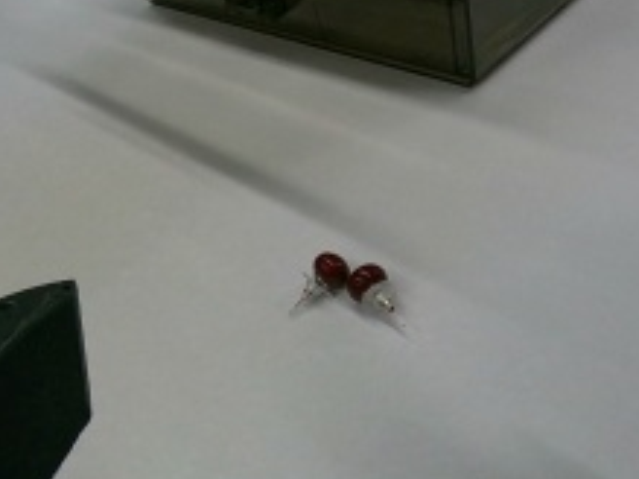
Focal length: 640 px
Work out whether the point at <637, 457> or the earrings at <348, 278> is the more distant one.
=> earrings at <348, 278>
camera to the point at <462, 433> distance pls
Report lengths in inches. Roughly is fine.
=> 6
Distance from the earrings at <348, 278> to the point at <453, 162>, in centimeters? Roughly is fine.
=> 6
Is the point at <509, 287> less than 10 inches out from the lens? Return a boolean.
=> true
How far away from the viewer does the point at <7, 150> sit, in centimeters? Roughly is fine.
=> 30
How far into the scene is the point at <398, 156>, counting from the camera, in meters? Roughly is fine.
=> 0.22
